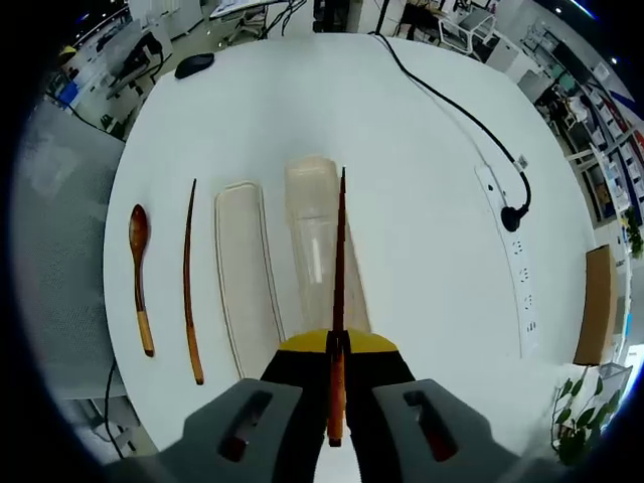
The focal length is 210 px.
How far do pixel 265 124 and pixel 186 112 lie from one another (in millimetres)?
166

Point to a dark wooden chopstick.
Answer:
(338,242)

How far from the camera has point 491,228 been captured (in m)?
0.23

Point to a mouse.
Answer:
(193, 64)

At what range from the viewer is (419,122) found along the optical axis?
264 mm

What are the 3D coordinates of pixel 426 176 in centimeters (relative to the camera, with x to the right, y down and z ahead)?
(11.5, -7.2, 23.6)

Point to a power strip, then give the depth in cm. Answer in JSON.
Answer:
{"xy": [508, 251], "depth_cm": 21.9}

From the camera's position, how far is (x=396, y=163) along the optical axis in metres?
0.24

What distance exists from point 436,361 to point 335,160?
9.82 inches

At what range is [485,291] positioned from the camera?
0.20 m

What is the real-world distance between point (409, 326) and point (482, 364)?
5.10 inches

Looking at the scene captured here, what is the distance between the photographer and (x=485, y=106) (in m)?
0.31

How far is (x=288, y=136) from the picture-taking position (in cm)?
23.8

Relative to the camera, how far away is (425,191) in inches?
9.05

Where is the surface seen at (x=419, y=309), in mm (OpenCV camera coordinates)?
(87, 75, 192)

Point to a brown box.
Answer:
(601, 302)

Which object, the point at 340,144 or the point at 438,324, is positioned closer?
the point at 438,324

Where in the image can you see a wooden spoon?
(139, 272)

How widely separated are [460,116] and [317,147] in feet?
0.89

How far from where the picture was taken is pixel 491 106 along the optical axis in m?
0.32

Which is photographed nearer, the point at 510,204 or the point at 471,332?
the point at 471,332

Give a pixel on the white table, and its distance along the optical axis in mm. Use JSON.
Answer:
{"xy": [422, 150], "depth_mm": 248}

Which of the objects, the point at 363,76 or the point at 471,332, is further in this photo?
the point at 363,76
